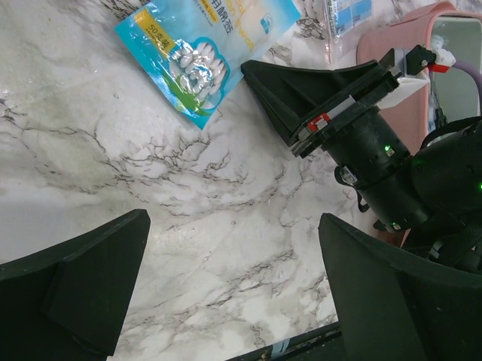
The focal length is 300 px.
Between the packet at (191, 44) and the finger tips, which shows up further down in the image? The finger tips are further down in the image.
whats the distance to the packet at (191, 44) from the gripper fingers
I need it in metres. Close to 0.154m.
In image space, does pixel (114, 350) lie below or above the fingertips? In the picture, pixel (114, 350) is below the fingertips.
